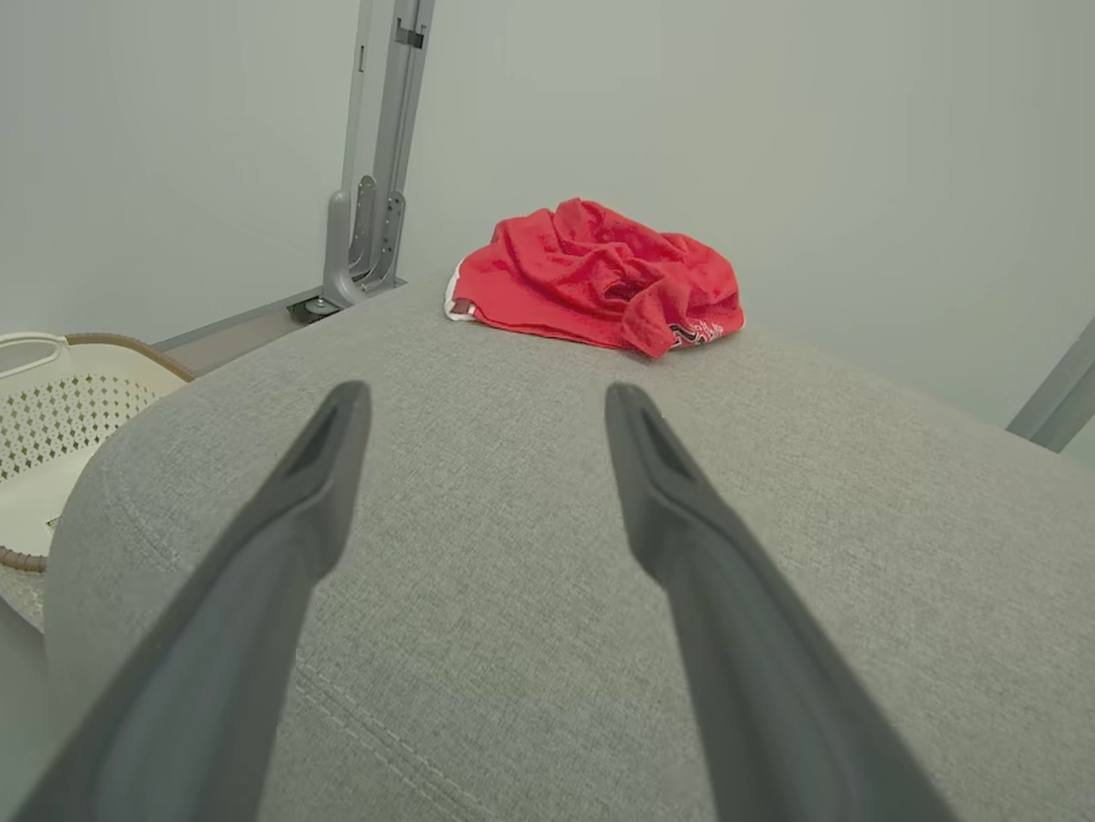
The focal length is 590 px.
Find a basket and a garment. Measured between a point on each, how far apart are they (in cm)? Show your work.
Basket: pixel (18, 424), depth ≈ 61.0 cm
Garment: pixel (596, 275), depth ≈ 44.9 cm
Offset across the image ≈ 58.8 cm
Depth offset = 61.0 - 44.9 = 16.1 cm
Distance = sqrt(offset across the image^2 + depth offset^2) = sqrt(58.8^2 + 16.1^2) = 61.0 cm
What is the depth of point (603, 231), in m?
0.521
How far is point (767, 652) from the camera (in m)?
0.062
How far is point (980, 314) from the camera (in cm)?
69.5
